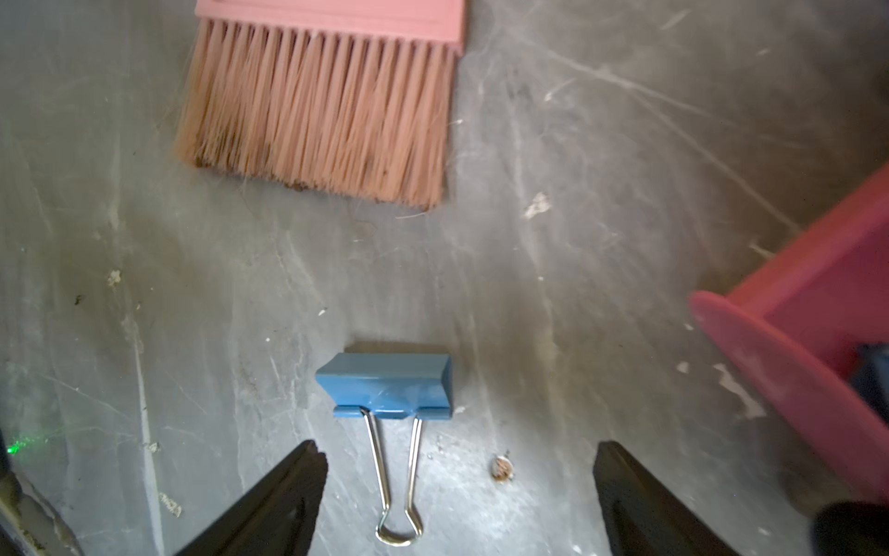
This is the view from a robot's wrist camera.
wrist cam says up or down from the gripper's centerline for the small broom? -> up
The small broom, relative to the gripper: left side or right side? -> left
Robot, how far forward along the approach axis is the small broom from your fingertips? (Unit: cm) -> 9.0 cm
